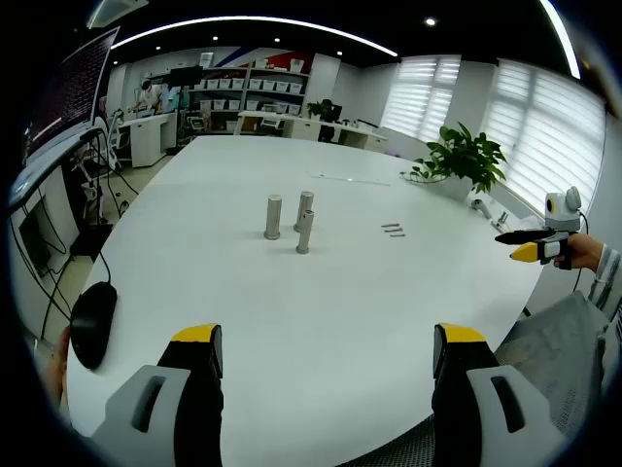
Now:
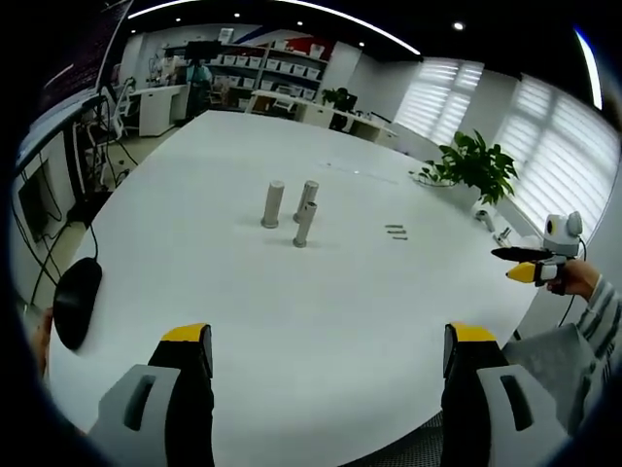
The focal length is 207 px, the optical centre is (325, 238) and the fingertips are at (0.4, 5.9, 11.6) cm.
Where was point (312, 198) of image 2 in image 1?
[309, 207]
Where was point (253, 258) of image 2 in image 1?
[258, 269]
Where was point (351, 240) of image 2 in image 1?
[351, 243]
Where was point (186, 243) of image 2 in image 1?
[192, 262]
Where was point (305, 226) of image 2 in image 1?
[305, 234]
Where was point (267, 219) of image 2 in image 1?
[269, 231]
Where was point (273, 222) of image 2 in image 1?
[275, 233]
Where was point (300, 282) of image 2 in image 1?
[306, 287]
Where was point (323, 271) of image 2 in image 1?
[327, 275]
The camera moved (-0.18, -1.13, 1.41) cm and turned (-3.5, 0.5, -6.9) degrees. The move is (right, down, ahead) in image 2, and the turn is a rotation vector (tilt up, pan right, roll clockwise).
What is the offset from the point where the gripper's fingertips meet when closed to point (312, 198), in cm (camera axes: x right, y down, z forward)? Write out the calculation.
Same point in image 1: (309, 207)
Lens distortion: small
Corrected for the turn = (309, 207) rotated by (3.5, -0.5, 6.9) degrees = (312, 192)
Parallax in y = 192 − 198 = -6 px, too small to triangulate
Estimated depth ≈ 29.6 cm
Right of the camera = (x − centre x) × depth ÷ focal length = (312 − 325) × 29.6 ÷ 207 = -1.9 cm
Down from the camera = (y − centre y) × depth ÷ focal length = (198 − 238) × 29.6 ÷ 207 = -5.7 cm
Offset = (right, down, depth) − fingertips = (-1.9, -5.7, 29.6) − (0.4, 5.9, 11.6) = (-2.3, -11.6, 18.0) cm
If I closed now, would that point be between the fingertips? no
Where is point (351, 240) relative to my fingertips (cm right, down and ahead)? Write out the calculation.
Same point in image 1: (351, 243)
Lens distortion: small
Corrected for the turn = (351, 243) rotated by (3.5, -0.5, 6.9) degrees = (349, 233)
Parallax in y = 233 − 240 = -7 px, too small to triangulate
Estimated depth ≈ 32.4 cm
Right of the camera = (x − centre x) × depth ÷ focal length = (351 − 325) × 32.4 ÷ 207 = 4.1 cm
Down from the camera = (y − centre y) × depth ÷ focal length = (240 − 238) × 32.4 ÷ 207 = 0.3 cm
Offset = (right, down, depth) − fingertips = (4.1, 0.3, 32.4) − (0.4, 5.9, 11.6) = (3.7, -5.6, 20.8) cm
If I closed now, would that point be between the fingertips? no
